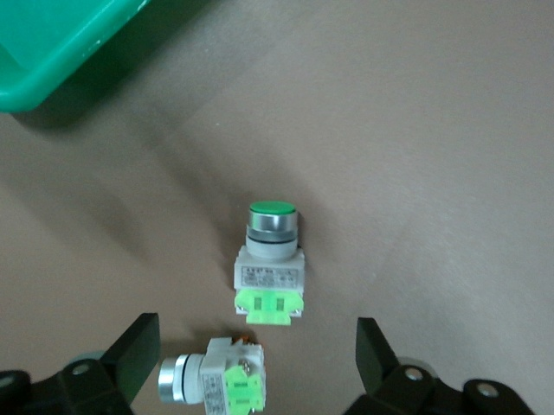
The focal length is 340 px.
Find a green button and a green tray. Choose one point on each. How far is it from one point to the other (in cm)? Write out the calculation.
Green button: pixel (268, 207), depth ≈ 17.7 cm
Green tray: pixel (48, 36), depth ≈ 17.0 cm
Gap across the image ≈ 14.2 cm
Depth gap = 17.7 - 17.0 = 0.7 cm
Total distance = √(gap across the image² + depth gap²) = √(14.2² + 0.7²) = 14.2 cm
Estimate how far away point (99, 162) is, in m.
0.187
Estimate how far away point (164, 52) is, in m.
0.172
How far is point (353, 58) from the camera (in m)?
0.171
